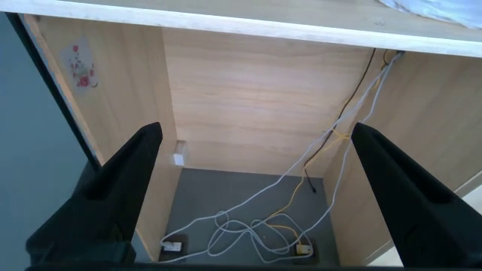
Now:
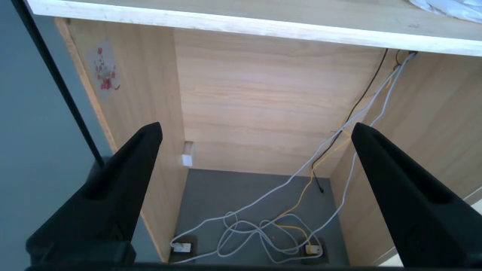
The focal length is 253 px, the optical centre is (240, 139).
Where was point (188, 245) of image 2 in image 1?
[179, 243]
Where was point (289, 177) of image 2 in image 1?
[280, 176]
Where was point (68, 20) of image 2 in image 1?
[38, 17]
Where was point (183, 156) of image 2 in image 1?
[174, 156]
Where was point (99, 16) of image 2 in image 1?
[65, 13]
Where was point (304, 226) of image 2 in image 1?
[295, 225]
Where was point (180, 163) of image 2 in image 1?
[171, 162]
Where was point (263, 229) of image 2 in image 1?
[254, 228]
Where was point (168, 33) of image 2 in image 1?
[156, 32]
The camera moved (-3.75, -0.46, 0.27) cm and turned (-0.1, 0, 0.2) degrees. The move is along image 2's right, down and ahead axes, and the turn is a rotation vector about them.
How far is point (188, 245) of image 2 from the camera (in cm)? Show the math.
In image 1: (179, 243)
Lens distortion: small
Corrected for the turn = (179, 243) rotated by (0.1, 0, -0.2) degrees = (179, 243)
Parallax in x = 179 - 188 = -9 px, too small to triangulate
Depth ≈ 102.0 cm
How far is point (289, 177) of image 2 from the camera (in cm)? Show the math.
In image 1: (280, 176)
Lens distortion: small
Corrected for the turn = (280, 176) rotated by (0.1, 0, -0.2) degrees = (280, 175)
Parallax in x = 280 - 289 = -9 px, too small to triangulate
Depth ≈ 126.2 cm
